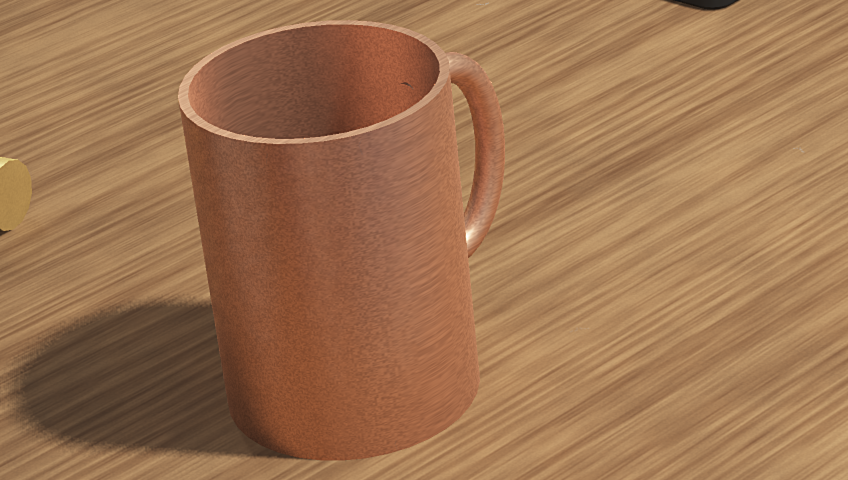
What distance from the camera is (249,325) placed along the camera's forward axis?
0.724 meters

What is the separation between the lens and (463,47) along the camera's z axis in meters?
0.985

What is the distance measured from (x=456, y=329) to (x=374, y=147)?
79 millimetres

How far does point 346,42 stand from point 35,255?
0.178m

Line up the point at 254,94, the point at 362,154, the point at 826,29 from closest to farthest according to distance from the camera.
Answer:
the point at 362,154, the point at 254,94, the point at 826,29

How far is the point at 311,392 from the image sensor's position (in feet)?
2.383

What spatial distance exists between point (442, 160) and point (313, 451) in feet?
0.334

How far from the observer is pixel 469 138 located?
0.915m

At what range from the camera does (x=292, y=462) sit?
740 millimetres

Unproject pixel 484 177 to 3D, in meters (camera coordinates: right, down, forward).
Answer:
(0.020, -0.021, 0.788)

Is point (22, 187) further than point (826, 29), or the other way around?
point (826, 29)

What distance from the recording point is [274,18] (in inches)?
40.47

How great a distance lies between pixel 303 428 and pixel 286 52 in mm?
119

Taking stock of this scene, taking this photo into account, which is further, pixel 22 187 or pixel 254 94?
pixel 22 187

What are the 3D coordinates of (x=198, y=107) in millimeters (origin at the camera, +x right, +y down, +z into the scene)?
(-69, -41, 732)

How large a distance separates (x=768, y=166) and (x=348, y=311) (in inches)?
8.91

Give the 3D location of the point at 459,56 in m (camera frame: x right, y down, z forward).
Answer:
(0.011, -0.059, 0.760)

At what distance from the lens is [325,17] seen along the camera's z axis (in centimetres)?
102.4

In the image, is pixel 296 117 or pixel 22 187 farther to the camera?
pixel 22 187

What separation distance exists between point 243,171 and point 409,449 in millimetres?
109

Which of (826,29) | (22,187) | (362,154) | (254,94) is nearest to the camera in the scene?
(362,154)

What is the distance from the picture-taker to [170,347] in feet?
2.640

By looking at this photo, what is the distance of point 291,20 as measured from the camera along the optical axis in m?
1.025
